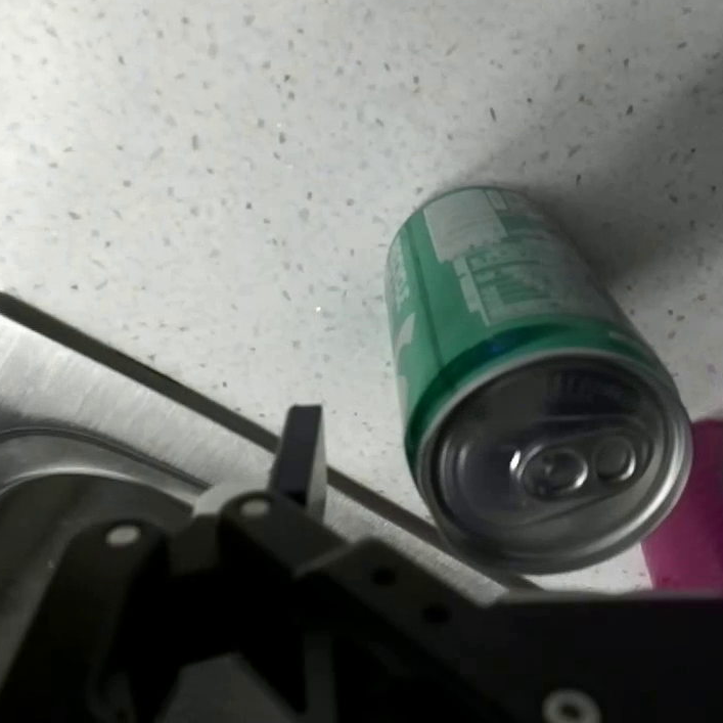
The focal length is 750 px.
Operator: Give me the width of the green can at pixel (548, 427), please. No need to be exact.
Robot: I'd say 2 inches.
